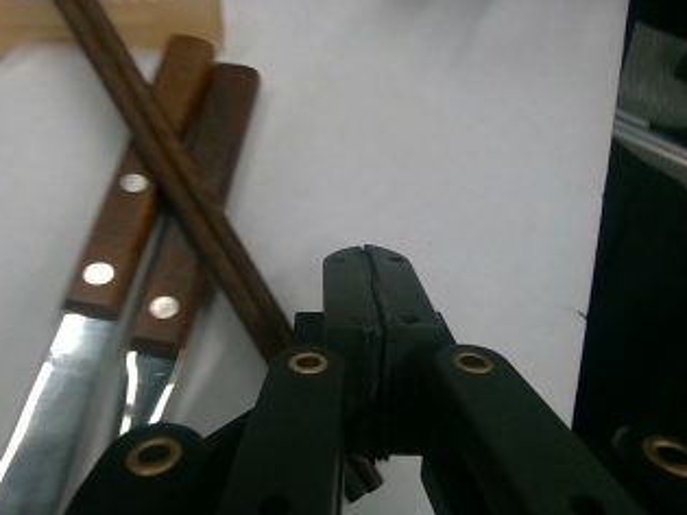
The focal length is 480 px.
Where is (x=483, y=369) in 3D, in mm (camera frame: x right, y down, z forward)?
(20, 16, 69)

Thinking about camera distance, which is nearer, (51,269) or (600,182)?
(51,269)

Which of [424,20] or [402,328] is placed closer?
[402,328]

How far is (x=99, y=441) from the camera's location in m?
0.103

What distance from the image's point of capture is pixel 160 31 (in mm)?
155

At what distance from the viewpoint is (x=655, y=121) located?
97.1cm

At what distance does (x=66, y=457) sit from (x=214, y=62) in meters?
0.123

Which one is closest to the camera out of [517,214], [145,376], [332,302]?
[332,302]

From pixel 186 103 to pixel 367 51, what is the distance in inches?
3.17

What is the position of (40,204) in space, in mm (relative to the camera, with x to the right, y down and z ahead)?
(-87, -15, 130)

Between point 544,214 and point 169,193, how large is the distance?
12.1 cm

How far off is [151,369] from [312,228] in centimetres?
6.1

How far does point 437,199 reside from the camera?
158 mm

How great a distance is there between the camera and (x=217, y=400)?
115 mm

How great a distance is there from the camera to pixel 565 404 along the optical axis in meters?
0.133

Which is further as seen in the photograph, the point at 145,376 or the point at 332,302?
the point at 145,376

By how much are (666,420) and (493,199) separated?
4.91 inches

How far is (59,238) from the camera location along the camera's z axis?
0.414 ft

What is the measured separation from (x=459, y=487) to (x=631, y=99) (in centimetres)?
114.1

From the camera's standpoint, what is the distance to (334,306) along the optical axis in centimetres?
8.4

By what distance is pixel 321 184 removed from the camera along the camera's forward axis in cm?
15.2

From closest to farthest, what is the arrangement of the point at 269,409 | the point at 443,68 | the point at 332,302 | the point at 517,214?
the point at 269,409 → the point at 332,302 → the point at 517,214 → the point at 443,68

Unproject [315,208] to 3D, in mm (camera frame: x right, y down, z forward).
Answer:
(-9, -15, 147)
